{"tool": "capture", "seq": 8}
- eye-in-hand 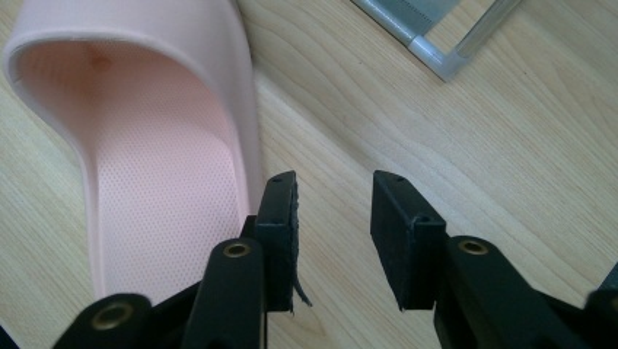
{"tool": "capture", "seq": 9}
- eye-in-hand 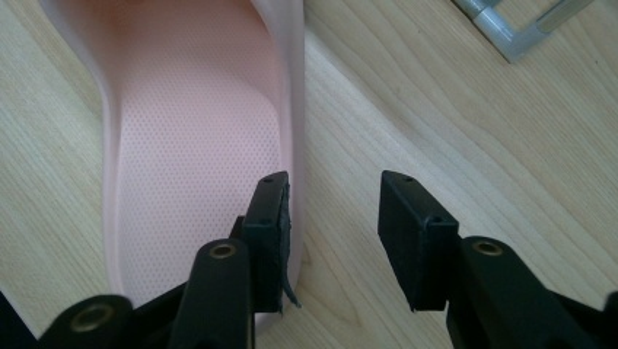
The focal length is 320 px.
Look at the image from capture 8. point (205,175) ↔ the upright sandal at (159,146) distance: 31 mm
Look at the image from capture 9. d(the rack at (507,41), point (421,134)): 77 mm
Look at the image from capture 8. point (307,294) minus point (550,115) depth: -29 mm
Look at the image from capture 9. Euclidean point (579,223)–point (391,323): 122 mm
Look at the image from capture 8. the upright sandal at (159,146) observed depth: 171 mm
